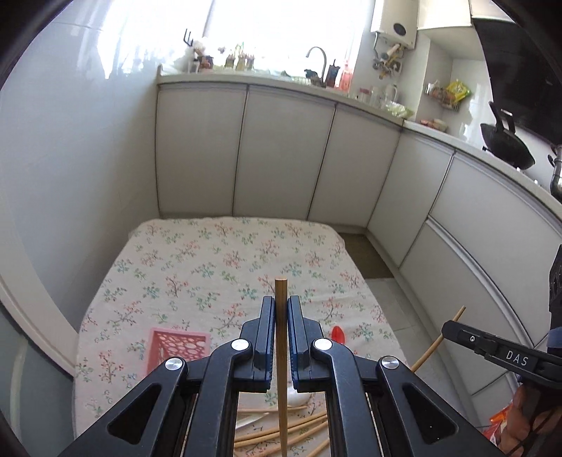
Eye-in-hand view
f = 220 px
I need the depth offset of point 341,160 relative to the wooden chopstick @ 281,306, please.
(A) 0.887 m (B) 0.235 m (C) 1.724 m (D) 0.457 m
A
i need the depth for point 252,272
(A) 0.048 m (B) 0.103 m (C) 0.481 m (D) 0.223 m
C
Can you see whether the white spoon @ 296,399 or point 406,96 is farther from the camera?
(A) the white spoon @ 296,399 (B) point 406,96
B
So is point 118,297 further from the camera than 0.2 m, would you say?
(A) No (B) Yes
B
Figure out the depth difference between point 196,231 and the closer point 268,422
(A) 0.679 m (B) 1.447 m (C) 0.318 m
C
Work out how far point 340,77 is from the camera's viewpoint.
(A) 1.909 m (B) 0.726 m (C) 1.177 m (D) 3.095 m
C
